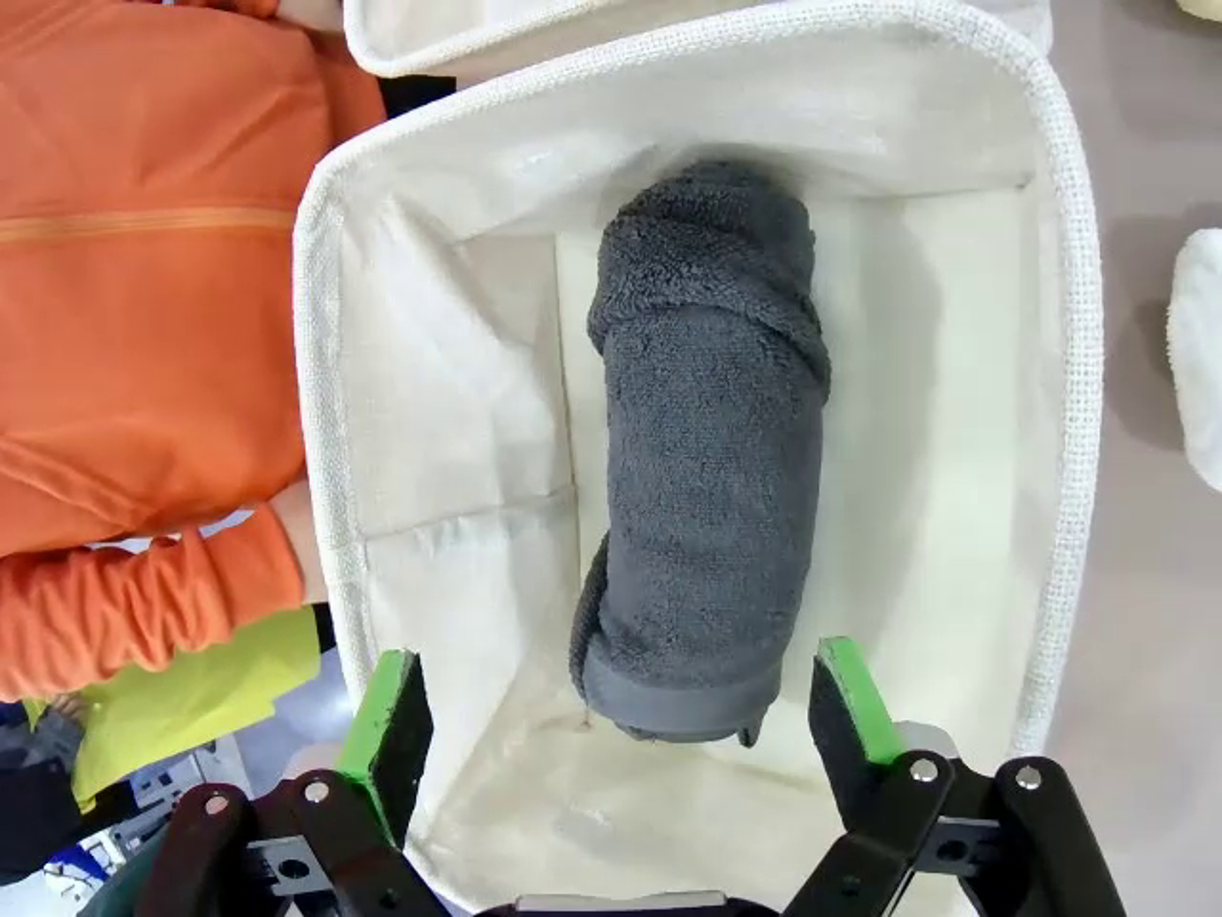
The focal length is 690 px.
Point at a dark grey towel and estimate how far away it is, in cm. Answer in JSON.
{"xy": [707, 461], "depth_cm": 20.3}
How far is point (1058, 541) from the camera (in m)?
0.105
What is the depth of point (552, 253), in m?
0.296
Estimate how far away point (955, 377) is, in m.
0.224
